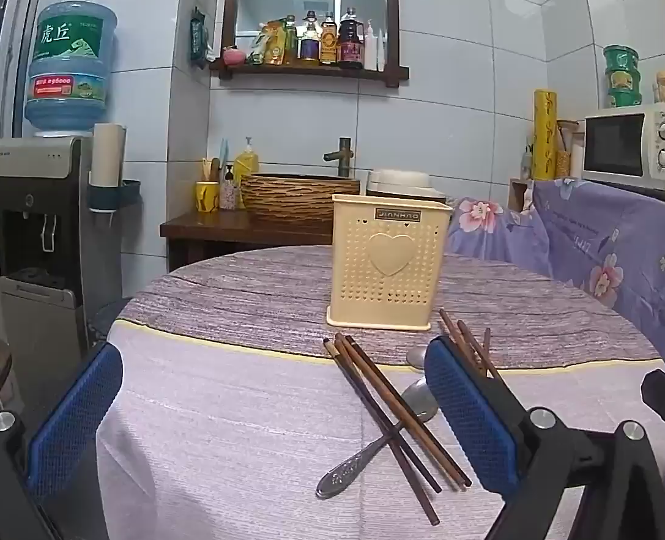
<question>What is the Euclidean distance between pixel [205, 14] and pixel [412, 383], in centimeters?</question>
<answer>About 139.7 cm, straight-line.</answer>
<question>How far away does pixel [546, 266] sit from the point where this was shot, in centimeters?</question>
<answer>The depth is 106.1 cm.</answer>
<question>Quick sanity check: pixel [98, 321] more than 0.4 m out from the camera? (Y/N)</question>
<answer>Y</answer>
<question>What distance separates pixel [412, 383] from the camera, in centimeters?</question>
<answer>Approximately 34.7 cm.</answer>
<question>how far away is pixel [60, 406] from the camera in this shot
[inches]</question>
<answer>2.5 in.</answer>
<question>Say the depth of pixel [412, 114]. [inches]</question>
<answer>Its depth is about 54.3 in.</answer>
